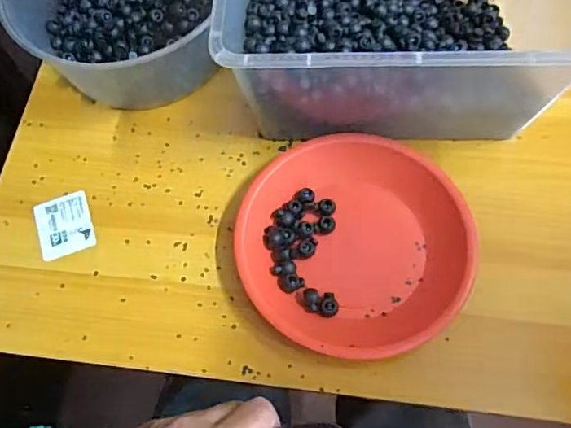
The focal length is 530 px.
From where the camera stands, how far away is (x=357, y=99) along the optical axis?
448 millimetres

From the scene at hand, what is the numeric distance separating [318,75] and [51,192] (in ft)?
0.910

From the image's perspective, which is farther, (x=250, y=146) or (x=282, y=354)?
(x=250, y=146)

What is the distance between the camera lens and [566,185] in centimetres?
49.5

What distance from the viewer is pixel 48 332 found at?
0.446 m

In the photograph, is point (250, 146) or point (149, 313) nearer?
point (149, 313)

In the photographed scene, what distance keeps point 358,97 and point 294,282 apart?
0.165 m

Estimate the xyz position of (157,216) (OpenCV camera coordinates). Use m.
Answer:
(-0.119, 0.003, 0.490)

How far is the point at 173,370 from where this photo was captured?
436 mm

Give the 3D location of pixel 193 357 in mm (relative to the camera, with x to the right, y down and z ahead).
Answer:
(-76, 119, 437)

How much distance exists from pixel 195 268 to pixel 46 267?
0.449 ft

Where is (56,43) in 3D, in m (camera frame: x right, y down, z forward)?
(-0.234, -0.175, 0.535)

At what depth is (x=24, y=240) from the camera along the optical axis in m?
0.483

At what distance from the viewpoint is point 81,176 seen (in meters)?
0.508

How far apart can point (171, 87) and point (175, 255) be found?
17.5cm

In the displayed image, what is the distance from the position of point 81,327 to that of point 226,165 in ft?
0.642

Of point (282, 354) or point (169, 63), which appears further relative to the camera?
point (169, 63)

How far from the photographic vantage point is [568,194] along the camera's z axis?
0.493 metres

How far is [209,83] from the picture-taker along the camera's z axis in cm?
53.6

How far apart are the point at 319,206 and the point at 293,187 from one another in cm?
3.0

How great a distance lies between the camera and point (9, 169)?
50.9 cm
